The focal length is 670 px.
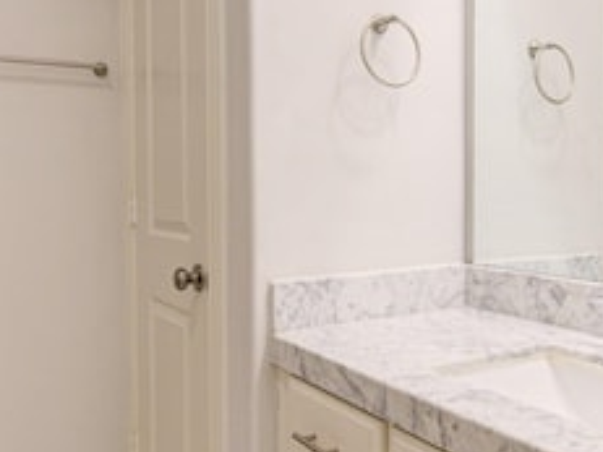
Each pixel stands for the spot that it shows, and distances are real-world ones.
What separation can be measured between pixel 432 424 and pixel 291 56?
77 cm

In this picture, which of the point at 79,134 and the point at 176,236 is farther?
the point at 79,134

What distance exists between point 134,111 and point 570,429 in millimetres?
1593

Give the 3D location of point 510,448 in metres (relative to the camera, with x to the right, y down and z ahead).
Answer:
(0.24, 0.25, 0.78)

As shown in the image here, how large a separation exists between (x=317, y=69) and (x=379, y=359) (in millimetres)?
603

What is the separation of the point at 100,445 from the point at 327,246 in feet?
3.94

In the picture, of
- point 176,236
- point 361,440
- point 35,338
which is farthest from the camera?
point 35,338

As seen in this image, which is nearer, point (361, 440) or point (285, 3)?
point (361, 440)

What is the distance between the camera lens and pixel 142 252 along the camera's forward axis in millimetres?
2012

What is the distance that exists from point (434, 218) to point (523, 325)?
0.31m

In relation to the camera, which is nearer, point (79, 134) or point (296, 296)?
point (296, 296)

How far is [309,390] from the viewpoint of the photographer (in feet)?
3.98

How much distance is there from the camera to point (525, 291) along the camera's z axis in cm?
143

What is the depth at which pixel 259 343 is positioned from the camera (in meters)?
1.34

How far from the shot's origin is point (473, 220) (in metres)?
1.58

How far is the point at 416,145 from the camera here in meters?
1.51

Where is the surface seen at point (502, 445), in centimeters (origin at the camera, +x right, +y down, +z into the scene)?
(24, 26, 79)

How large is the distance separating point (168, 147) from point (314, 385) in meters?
0.83

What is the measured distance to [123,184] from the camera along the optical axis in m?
2.12

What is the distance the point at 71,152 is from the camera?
2.05 metres

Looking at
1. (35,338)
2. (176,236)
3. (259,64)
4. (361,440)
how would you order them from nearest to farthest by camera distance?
(361,440), (259,64), (176,236), (35,338)

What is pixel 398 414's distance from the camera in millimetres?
968

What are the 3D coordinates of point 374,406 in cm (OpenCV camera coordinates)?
(11, 27, 102)
